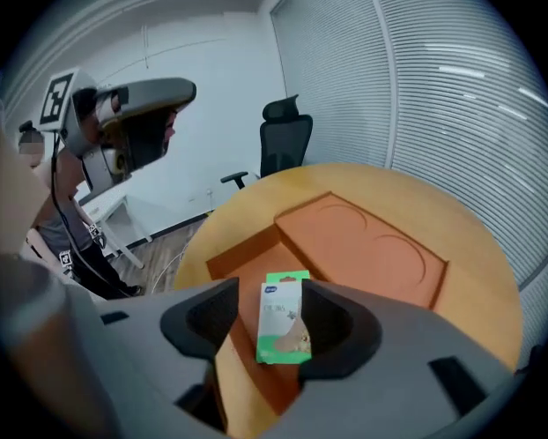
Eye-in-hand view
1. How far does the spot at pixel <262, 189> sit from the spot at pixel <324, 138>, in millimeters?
934
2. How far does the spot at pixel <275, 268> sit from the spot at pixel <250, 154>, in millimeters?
1628
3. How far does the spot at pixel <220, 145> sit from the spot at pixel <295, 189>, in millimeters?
1377
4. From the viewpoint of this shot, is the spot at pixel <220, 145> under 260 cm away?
Yes
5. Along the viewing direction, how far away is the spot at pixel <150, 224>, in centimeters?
149.9
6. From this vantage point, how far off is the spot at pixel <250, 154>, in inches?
61.0
